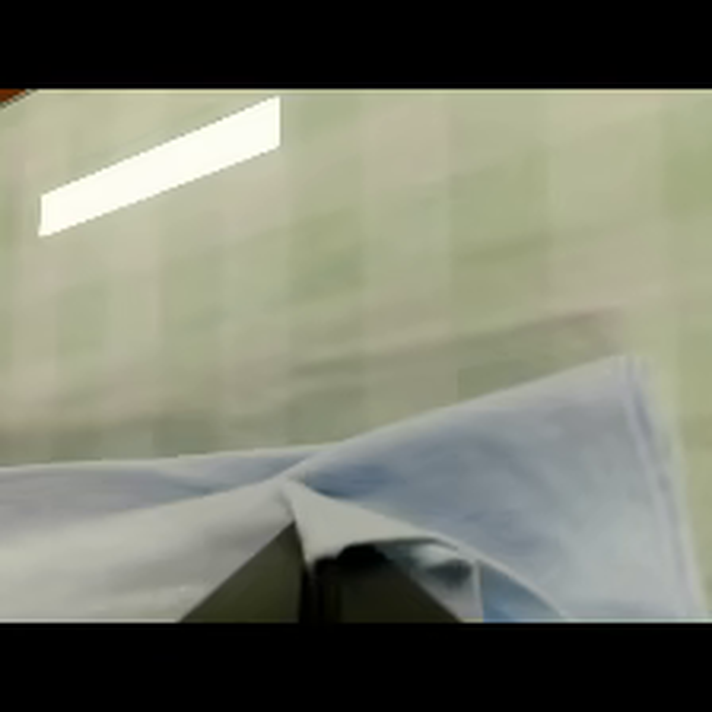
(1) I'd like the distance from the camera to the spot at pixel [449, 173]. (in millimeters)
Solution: 296 mm
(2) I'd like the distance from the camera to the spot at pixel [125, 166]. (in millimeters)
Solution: 402 mm
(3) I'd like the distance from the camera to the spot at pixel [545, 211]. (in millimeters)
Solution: 273 mm
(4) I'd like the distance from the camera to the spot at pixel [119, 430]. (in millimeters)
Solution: 382 mm
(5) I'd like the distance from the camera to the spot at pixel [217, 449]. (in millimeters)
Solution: 345 mm
